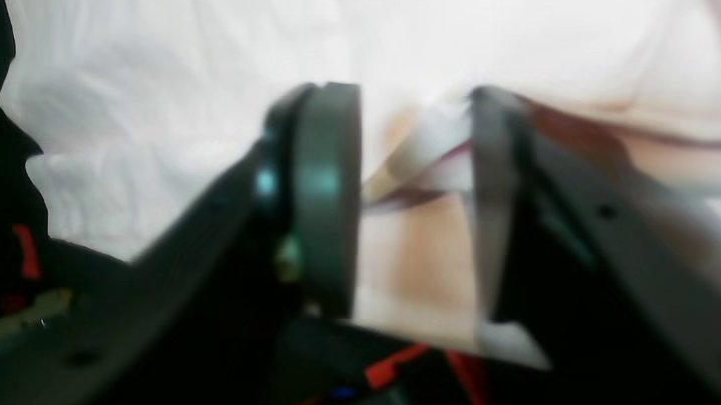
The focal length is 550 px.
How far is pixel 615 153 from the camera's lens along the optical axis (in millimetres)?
117

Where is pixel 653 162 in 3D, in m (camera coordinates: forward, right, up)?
(0.113, 0.064, 0.009)

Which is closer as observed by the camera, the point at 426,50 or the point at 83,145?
the point at 426,50

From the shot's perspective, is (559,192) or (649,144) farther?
(649,144)

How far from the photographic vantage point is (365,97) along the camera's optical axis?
170 millimetres

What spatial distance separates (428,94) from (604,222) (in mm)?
83

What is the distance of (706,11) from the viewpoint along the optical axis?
0.098m

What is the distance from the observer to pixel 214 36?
8.72 inches

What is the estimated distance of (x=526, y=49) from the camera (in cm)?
12.8

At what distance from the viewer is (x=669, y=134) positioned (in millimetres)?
109

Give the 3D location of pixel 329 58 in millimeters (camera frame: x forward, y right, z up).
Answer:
(178, -10, 48)

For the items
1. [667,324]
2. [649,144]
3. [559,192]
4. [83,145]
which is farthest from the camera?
[83,145]

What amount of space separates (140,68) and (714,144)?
0.827 feet

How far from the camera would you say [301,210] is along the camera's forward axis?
85mm

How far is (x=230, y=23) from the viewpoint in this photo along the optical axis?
21.2 cm

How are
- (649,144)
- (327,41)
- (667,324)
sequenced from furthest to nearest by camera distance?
(327,41), (649,144), (667,324)

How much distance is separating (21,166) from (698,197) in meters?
0.547

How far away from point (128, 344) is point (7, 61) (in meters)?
0.472

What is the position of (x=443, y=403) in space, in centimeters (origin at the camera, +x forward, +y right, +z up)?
(17.8, 2.7, -6.5)

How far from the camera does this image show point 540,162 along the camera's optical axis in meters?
0.089

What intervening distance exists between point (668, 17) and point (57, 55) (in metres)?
0.349

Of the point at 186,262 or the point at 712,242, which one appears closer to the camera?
the point at 186,262
